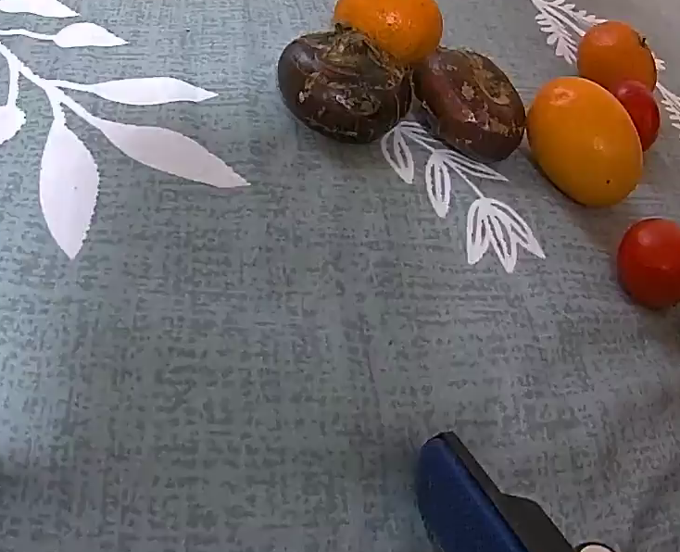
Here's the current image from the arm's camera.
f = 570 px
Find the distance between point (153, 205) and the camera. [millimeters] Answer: 145
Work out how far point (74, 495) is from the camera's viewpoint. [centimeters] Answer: 9.6
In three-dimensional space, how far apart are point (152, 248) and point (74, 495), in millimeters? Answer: 65
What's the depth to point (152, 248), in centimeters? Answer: 13.6
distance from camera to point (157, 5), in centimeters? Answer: 20.7
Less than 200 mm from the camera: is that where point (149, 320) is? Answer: Yes.
